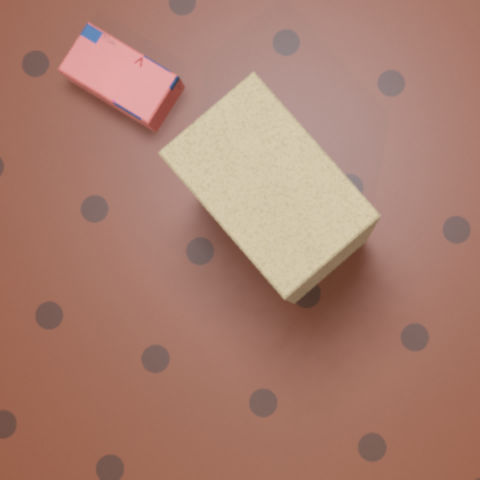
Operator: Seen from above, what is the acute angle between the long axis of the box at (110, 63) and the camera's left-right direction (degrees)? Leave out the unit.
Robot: 32
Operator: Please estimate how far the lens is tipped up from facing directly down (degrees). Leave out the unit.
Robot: 8
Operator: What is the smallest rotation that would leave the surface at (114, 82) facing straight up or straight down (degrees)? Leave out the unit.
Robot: 0
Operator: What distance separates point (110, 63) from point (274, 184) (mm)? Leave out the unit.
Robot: 135
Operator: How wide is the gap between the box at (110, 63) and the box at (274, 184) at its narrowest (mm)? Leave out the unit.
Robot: 36
